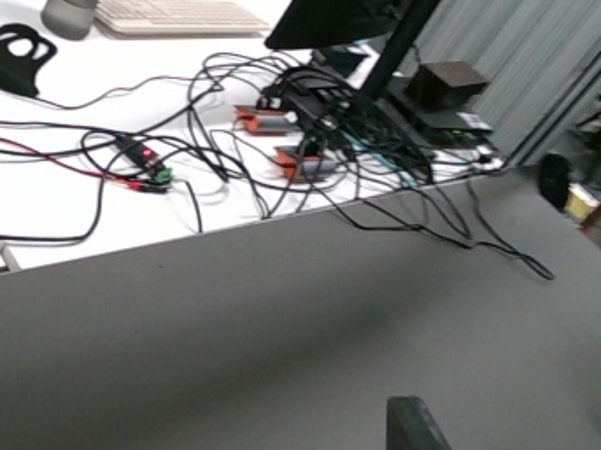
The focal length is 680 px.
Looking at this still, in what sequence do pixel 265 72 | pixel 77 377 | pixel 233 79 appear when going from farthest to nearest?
pixel 265 72 > pixel 233 79 > pixel 77 377

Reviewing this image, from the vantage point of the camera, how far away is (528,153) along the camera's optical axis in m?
1.465

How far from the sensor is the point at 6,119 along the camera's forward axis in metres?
0.795

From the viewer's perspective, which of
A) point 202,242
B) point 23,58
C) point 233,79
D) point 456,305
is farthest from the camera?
point 233,79

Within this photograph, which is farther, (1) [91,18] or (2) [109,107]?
(1) [91,18]

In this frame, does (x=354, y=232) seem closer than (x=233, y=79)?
Yes

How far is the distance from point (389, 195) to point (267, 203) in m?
0.273

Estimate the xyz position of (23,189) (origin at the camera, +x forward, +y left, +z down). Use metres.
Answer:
(0.725, 0.307, -0.038)

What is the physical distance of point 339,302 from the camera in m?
0.858

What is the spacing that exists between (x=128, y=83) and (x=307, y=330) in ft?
1.568

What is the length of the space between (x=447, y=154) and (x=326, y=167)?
0.392 metres

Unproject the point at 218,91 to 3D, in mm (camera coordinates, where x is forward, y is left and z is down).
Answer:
(1116, 138, -222)

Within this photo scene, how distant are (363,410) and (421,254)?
0.362 meters

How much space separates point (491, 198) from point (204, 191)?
2.156ft

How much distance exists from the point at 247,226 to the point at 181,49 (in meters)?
0.452

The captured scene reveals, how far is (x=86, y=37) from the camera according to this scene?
103.4 cm

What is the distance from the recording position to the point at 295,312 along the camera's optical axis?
2.624 ft

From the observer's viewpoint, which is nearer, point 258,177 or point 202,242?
point 202,242

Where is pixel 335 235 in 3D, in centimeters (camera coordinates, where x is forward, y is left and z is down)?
(96.3, -4.7, 1.4)

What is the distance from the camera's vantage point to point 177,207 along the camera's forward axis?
84.1cm

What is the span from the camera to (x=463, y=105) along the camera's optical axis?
151.2 cm

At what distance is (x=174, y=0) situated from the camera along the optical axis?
4.208ft

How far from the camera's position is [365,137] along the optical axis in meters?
1.190
